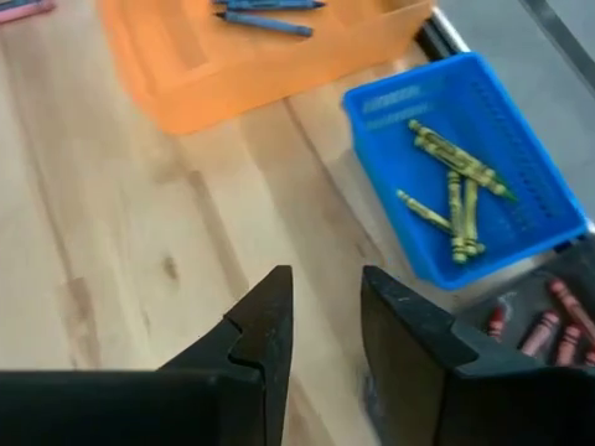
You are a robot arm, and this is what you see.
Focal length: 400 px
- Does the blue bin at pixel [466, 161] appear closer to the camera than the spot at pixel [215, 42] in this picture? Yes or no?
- yes
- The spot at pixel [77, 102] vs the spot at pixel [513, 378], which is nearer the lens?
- the spot at pixel [513, 378]
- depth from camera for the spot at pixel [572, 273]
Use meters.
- around 0.288m
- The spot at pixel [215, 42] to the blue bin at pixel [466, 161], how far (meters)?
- around 0.243m
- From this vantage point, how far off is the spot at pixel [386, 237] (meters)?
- around 0.313m
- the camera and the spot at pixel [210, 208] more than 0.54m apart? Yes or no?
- no
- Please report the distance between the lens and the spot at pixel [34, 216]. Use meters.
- around 0.311m
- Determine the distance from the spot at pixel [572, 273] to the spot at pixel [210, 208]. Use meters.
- around 0.271m
